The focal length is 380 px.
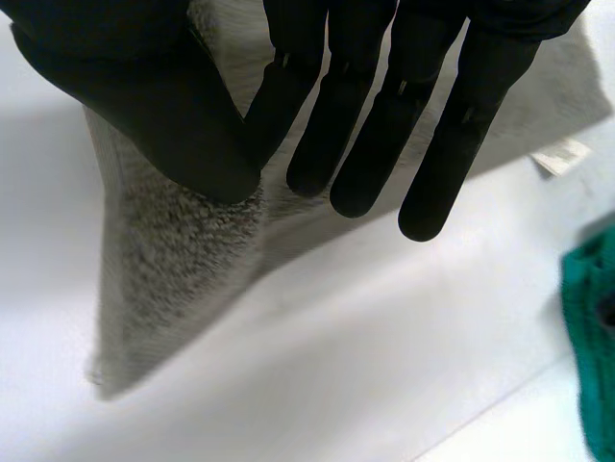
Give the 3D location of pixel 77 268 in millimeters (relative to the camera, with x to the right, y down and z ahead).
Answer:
(-98, 17, 163)

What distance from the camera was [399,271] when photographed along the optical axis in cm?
22.1

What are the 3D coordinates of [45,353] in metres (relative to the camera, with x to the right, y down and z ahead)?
(-0.109, 0.053, 0.158)

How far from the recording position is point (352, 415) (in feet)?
0.681

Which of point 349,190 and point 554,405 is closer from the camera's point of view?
point 349,190

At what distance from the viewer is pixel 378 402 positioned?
21.4 cm

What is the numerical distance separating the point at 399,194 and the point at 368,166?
0.100 m

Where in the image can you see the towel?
[173, 260]

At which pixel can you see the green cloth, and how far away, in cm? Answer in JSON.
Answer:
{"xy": [591, 337], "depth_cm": 26.2}

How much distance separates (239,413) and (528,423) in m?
0.205

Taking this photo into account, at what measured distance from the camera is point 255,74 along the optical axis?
193 mm

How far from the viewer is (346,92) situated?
5.12 inches

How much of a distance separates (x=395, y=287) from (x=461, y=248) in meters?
0.056

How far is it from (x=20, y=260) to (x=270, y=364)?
0.394 feet

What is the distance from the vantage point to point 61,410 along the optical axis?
160 millimetres

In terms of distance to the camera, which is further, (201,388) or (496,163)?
(496,163)

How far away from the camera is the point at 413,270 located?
225 millimetres

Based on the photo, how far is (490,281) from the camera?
249 millimetres

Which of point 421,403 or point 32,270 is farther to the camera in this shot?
point 421,403
